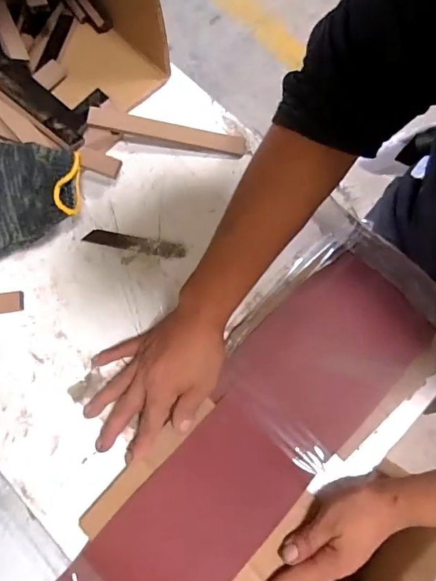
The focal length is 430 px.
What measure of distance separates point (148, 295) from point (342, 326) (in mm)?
205

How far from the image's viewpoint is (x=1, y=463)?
0.438 m

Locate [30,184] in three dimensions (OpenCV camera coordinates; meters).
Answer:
(-0.185, -0.107, 0.436)

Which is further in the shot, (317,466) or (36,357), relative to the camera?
(36,357)

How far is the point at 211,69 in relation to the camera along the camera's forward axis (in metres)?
1.551

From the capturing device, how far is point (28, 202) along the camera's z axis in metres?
0.446

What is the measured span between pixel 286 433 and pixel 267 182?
0.245 metres

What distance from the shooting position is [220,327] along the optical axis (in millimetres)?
383

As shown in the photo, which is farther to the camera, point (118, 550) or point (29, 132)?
point (29, 132)

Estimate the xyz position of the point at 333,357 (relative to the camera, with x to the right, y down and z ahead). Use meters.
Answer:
(0.118, 0.066, 0.432)

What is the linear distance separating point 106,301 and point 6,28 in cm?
32.7

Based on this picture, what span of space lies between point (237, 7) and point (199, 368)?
1695mm

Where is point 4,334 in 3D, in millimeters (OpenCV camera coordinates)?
(-219, 44, 462)

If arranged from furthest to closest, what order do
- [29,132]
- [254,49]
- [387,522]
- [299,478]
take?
[254,49] → [29,132] → [299,478] → [387,522]

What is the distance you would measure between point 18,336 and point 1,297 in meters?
0.047

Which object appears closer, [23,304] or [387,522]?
[387,522]

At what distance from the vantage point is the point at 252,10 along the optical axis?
5.366ft

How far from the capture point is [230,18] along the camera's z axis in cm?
158.3

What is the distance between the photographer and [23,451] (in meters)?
0.437

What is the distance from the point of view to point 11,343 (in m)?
0.459

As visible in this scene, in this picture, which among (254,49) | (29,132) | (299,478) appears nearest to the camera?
(299,478)

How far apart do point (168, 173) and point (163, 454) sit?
29.8cm

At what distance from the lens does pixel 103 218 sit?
484mm
